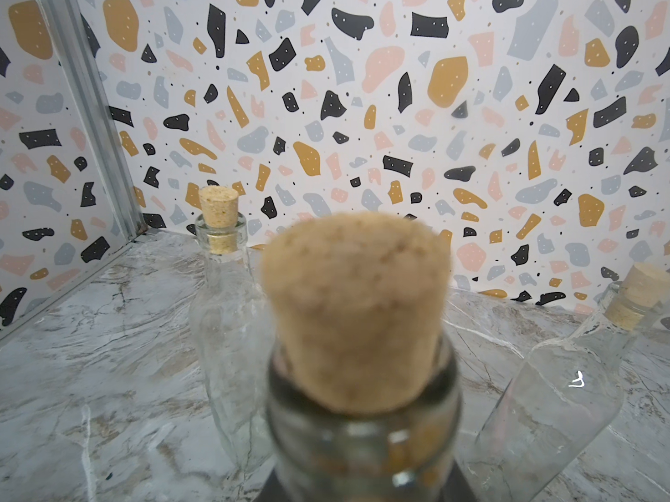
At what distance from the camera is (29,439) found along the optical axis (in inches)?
13.28

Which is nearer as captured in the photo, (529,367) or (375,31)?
(529,367)

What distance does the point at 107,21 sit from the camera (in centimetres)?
52.6

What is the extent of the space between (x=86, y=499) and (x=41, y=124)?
503 mm

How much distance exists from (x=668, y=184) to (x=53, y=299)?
0.967 m

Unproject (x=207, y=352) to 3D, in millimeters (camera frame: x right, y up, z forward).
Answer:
(-91, -70, 231)

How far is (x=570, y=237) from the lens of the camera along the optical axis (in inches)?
20.26

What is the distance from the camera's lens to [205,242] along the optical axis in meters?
0.199

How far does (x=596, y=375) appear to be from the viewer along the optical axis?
0.608 feet

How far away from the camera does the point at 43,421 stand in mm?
352

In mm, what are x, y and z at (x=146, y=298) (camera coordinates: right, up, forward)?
(-288, -72, 508)

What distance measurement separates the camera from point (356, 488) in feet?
0.189

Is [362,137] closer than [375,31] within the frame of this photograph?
No

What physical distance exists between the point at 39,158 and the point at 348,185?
0.475 metres

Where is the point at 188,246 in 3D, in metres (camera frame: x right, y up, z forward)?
(-0.279, 0.005, 0.630)

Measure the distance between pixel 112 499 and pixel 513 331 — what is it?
1.852 ft

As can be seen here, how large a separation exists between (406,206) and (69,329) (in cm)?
53.4

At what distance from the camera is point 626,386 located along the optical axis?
16.39 inches

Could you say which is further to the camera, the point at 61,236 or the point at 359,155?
the point at 61,236

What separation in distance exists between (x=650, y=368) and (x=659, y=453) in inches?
6.54

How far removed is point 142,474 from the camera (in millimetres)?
313

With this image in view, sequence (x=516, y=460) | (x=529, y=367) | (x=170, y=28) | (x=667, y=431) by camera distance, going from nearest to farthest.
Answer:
(x=529, y=367) → (x=516, y=460) → (x=667, y=431) → (x=170, y=28)

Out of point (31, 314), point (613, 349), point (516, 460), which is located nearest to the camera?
point (613, 349)
